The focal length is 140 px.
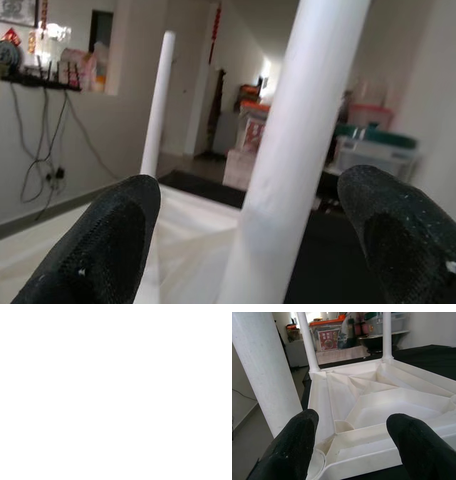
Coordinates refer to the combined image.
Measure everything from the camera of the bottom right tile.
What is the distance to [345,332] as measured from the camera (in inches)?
49.01

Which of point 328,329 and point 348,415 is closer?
point 348,415

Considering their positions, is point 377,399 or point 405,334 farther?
point 405,334

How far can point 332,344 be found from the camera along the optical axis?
1263 millimetres

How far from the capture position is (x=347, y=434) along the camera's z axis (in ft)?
0.684

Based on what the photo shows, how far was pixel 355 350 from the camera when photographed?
1306 millimetres

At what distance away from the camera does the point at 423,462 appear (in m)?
0.066

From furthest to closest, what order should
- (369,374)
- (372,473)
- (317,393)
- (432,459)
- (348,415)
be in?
(369,374), (317,393), (348,415), (372,473), (432,459)

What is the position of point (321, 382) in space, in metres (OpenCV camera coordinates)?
(-0.079, -0.045, 0.463)

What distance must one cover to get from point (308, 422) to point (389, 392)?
0.253m

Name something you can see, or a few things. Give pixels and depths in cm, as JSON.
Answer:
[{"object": "orange-lidded storage box", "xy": [327, 336], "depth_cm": 123.2}]

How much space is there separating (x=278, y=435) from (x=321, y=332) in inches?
50.49

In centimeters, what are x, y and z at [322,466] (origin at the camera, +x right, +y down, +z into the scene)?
(-2.5, 7.6, 15.3)

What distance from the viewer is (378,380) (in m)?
0.462

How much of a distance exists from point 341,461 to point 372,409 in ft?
0.542

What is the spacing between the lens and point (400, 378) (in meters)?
0.444

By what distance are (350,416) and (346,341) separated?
1.122 meters

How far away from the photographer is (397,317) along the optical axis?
1.029m
